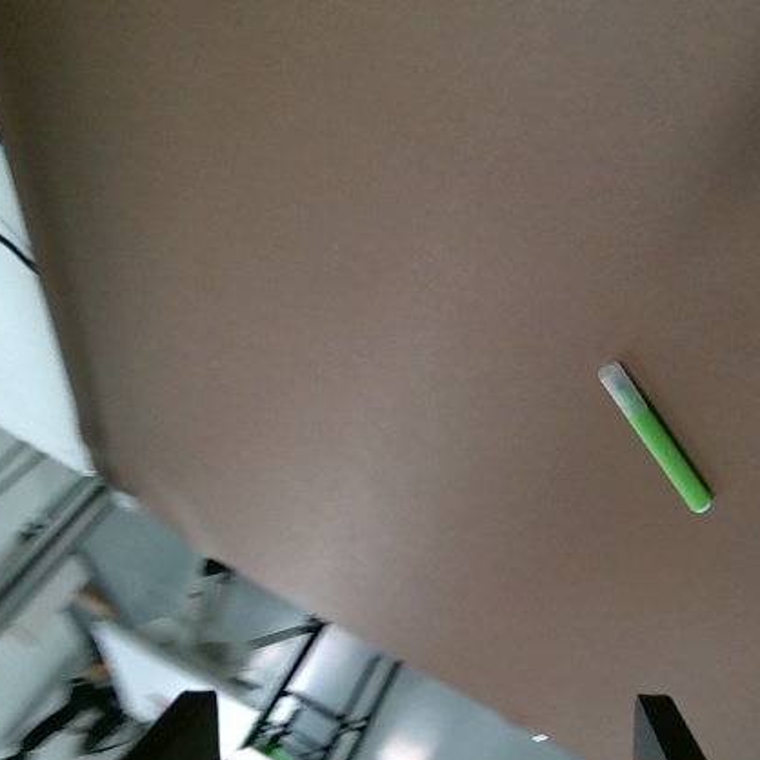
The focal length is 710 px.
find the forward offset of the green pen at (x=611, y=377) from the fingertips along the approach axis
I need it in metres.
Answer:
0.272
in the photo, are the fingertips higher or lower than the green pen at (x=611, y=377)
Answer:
lower
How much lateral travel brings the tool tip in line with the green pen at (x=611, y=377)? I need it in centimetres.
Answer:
right by 9.3
